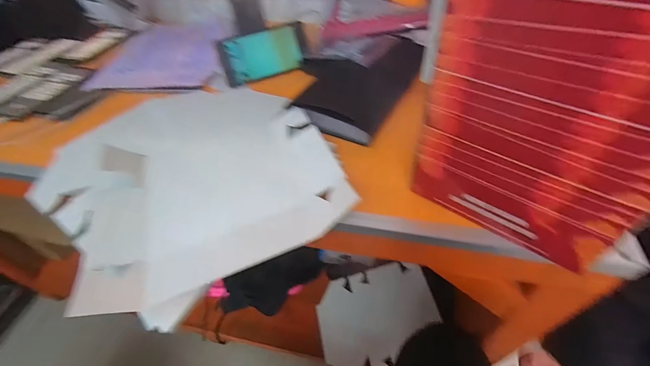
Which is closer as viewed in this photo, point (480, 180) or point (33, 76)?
point (480, 180)

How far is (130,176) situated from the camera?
0.366 meters

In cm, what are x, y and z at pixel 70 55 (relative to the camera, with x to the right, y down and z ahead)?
(-55.5, -27.7, 65.6)

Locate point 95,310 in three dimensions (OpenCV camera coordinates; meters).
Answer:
(-0.199, 0.110, 0.260)

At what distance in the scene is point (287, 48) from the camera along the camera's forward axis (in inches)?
22.21

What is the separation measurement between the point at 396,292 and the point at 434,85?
806mm

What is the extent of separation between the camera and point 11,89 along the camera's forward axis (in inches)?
23.35

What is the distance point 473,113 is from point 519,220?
115mm

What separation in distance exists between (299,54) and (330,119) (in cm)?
23.2

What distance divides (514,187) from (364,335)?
791mm

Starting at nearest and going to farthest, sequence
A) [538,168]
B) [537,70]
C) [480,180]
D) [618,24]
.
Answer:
[618,24] → [537,70] → [538,168] → [480,180]

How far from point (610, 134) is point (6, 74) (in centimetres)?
94.7

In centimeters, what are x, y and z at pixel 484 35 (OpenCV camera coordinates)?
(11.4, -10.6, 21.6)

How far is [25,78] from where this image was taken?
629mm

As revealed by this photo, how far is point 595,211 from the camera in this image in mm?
229

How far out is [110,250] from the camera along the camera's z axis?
31.0 cm

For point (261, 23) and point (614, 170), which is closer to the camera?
point (614, 170)

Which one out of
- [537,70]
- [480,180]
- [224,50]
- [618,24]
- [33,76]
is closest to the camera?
[618,24]

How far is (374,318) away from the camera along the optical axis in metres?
0.920

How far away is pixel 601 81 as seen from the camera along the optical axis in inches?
7.22

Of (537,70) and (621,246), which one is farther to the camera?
(621,246)

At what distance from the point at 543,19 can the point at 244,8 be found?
0.458m

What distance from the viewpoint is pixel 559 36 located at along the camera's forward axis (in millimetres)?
187
